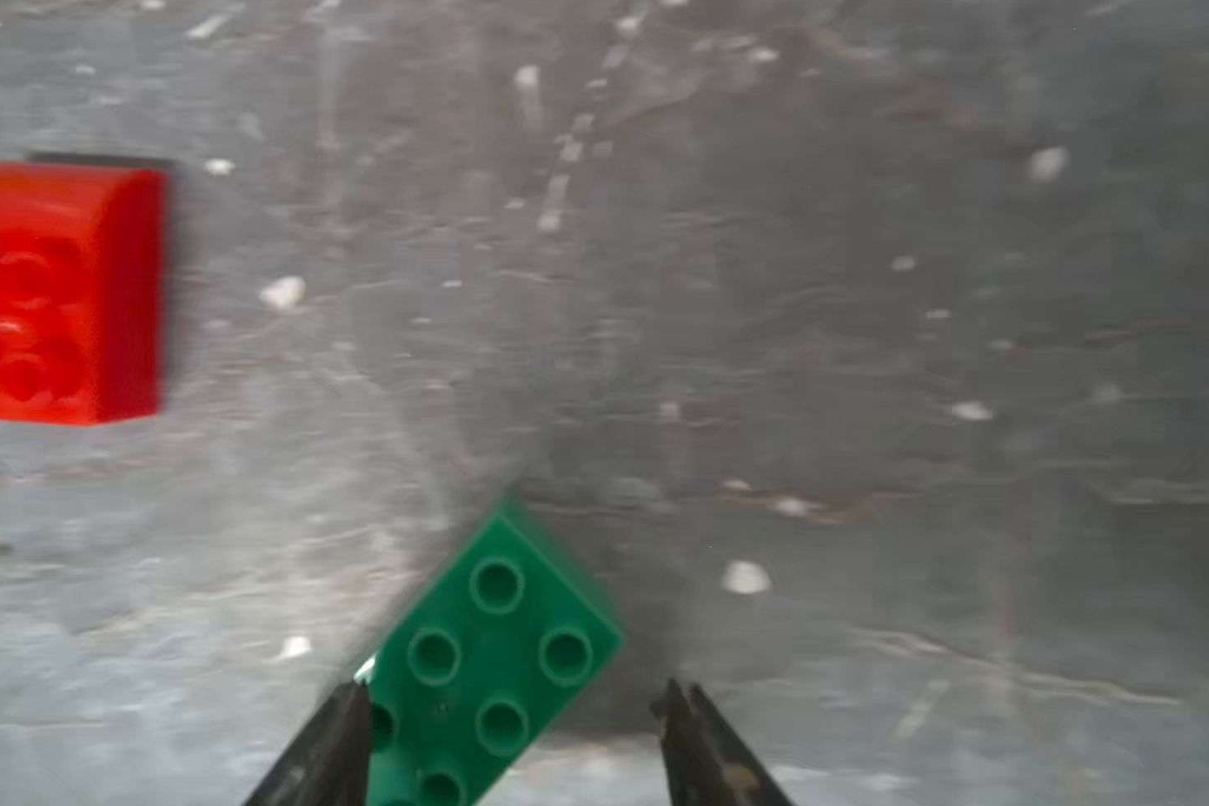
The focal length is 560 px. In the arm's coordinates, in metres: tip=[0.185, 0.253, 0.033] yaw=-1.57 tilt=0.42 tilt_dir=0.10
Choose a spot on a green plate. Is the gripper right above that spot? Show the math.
Green plate: at (489, 667)
Going straight down, the gripper lands at: (528, 704)
Offset right in the image ≈ -0.007 m
Offset up in the image ≈ 0.006 m
Image right, in the arm's axes = (cos(yaw), sin(yaw)) = (cos(-1.57), sin(-1.57)) = (0.001, -1.000)
Image up, in the arm's axes = (-sin(yaw), cos(yaw)) = (1.000, 0.001)
Move = offset right * image right + offset up * image up = -0.007 * (0.001, -1.000) + 0.006 * (1.000, 0.001) = (0.006, 0.007) m
New position = tip + move = (0.185, 0.253) + (0.006, 0.007) = (0.191, 0.260) m
Distance to move = sqrt(0.006^2 + 0.007^2) = 0.009 m
Lined up (within 0.02 m)? 0.009 < 0.02, so yes
